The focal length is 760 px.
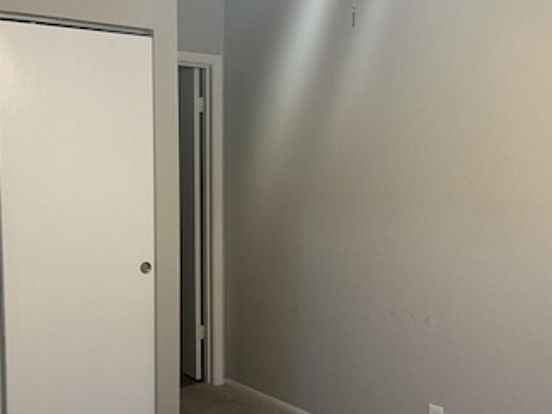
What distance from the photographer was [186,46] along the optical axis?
4.41 m

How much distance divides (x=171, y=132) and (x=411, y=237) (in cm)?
123

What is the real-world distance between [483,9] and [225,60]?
1.81 m

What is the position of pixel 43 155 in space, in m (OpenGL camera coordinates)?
(-1.02, 0.22, -3.29)

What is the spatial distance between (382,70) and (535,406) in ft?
5.23

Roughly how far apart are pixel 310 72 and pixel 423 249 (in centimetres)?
115

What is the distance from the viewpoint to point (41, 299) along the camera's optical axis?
3303 millimetres

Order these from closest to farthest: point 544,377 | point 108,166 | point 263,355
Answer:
point 544,377 → point 108,166 → point 263,355

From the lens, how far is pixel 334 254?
3.82m

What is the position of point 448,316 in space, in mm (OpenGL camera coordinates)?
(730, -466, -3263)

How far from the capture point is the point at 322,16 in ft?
12.7

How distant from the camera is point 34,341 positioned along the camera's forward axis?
329 centimetres

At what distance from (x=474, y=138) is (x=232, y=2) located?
1918 mm

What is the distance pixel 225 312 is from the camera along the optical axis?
465 centimetres

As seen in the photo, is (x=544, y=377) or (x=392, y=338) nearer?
(x=544, y=377)

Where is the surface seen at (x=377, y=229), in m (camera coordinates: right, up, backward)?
(0.47, -0.11, -3.58)

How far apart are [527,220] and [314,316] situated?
1350 mm

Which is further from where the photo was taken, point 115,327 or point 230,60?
point 230,60

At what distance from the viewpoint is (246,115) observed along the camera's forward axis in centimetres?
441

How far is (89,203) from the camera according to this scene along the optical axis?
3421 millimetres

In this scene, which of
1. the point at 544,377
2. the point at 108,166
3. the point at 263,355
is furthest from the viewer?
the point at 263,355

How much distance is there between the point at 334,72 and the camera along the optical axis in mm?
3816

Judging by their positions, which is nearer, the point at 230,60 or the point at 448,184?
the point at 448,184
